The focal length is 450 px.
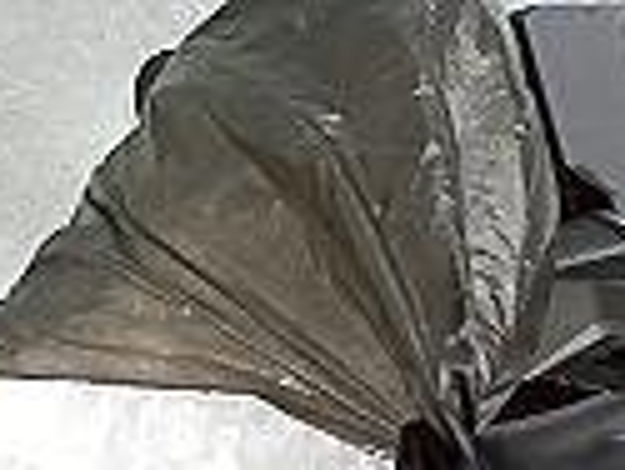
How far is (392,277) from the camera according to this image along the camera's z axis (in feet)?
0.412

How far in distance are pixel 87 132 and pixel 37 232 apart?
6.27 inches

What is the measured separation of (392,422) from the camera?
0.129 metres

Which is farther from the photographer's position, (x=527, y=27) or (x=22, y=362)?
(x=527, y=27)

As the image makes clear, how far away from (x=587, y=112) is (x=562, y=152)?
0.060 metres

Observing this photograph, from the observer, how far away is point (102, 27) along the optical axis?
692mm

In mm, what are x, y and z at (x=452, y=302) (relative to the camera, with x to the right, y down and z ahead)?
(37, 18, 117)

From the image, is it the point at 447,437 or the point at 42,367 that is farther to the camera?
the point at 42,367

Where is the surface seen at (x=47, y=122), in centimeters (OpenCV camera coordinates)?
(-37.7, -16.1, 68.3)

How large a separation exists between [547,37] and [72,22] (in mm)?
644

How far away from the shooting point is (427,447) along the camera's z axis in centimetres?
10.0

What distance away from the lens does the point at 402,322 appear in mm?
120

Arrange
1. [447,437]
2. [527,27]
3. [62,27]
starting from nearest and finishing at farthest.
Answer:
[447,437] → [527,27] → [62,27]

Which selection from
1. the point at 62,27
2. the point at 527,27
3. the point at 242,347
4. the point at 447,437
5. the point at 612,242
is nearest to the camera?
the point at 447,437

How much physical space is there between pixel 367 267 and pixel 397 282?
0.011 m

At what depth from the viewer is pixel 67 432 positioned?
0.684 meters

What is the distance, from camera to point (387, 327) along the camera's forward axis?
4.87 inches

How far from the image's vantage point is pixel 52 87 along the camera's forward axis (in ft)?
2.243

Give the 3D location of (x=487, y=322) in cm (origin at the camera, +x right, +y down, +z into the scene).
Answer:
(4.7, 2.3, 11.8)

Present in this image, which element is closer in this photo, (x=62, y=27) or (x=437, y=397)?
(x=437, y=397)

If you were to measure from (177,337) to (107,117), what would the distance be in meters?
0.626

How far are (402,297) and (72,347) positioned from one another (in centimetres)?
11.8

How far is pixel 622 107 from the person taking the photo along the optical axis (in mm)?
488
